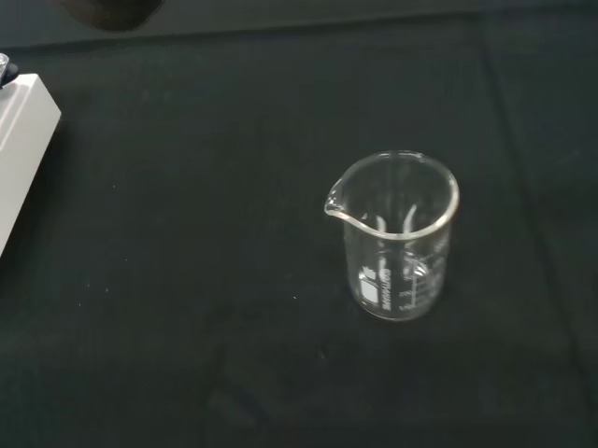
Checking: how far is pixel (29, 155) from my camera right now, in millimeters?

around 490 mm

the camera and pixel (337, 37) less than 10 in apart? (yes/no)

no

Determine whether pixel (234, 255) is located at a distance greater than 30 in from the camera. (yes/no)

no

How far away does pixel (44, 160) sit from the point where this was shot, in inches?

around 20.2 in

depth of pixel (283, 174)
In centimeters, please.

around 47.1 cm

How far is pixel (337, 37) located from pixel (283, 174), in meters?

around 0.188 m

